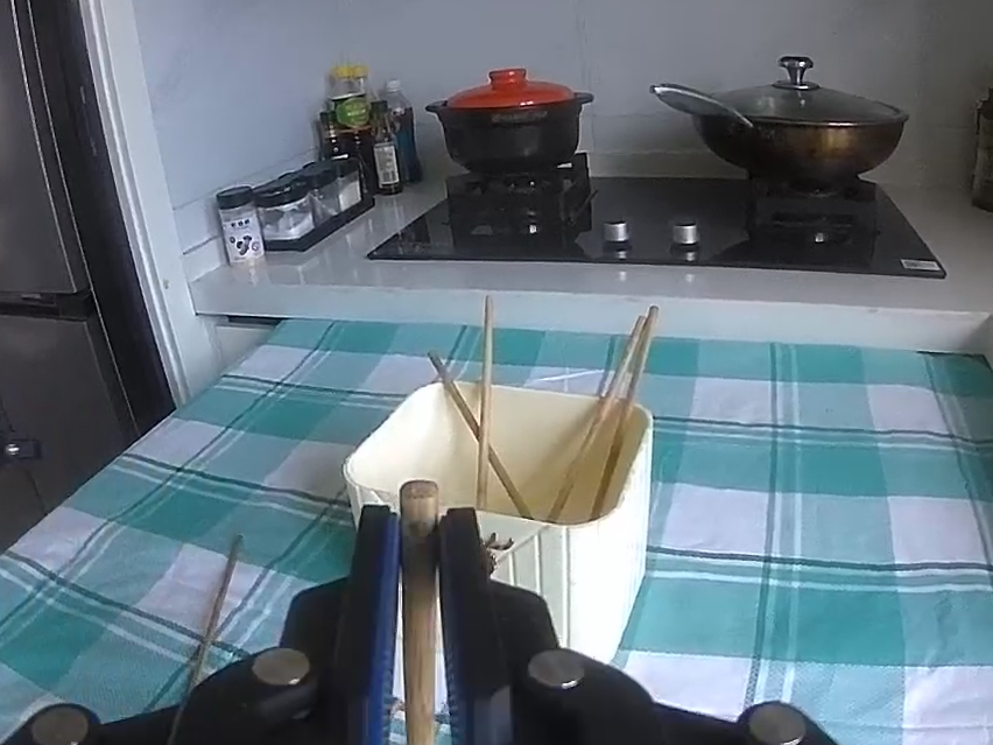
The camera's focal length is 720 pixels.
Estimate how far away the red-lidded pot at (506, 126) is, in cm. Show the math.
Actual span ≈ 20.2 cm
Edge pixels: (442, 125), (579, 115)
Apparent span = √((579 − 442)² + (125 − 115)²) = 137 px
Distance from the camera = focal length × actual span / apparent span = 720 × 20.2 / 137 = 106.2 cm
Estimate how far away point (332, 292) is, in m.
0.91
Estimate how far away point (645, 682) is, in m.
0.37
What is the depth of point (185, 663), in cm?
43.4
